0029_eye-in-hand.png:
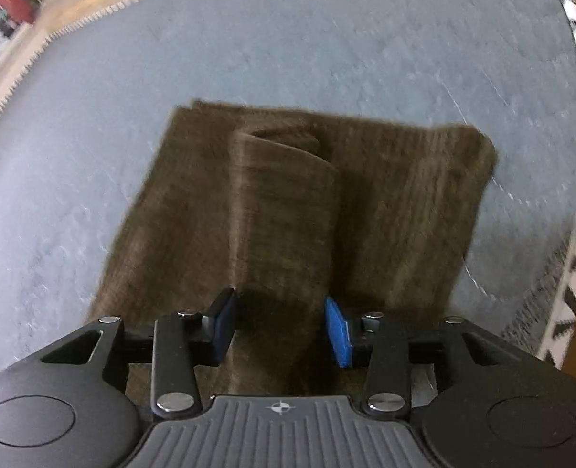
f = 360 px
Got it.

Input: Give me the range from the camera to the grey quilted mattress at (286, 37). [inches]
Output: About 11.5 inches.
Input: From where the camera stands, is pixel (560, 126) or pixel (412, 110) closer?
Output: It looks like pixel (560, 126) is nearer.
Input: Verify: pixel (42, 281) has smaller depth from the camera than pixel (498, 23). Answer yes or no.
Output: no
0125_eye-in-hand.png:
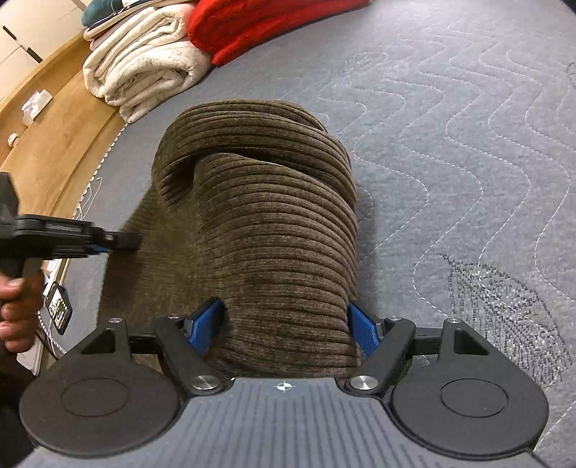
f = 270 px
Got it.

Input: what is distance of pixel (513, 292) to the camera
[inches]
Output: 5.5 inches.
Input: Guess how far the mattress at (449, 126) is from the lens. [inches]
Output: About 10.0 inches from the camera.
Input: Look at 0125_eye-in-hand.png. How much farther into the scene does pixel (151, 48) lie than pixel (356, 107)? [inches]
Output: It's 15.1 inches deeper.
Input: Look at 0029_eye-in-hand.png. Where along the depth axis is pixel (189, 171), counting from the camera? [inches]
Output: 9.6 inches or so.
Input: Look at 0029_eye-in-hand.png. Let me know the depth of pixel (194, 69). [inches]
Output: I'd say 13.7 inches.
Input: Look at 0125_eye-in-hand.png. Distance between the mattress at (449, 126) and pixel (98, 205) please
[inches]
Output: It's about 40.1 inches.
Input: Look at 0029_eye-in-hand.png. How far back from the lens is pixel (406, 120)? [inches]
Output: Depth: 8.1 inches.
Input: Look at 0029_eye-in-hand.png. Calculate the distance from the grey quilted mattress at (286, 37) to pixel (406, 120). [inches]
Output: I'd say 6.3 inches.
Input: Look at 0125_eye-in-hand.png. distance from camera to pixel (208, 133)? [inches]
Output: Somewhere near 6.0 inches.
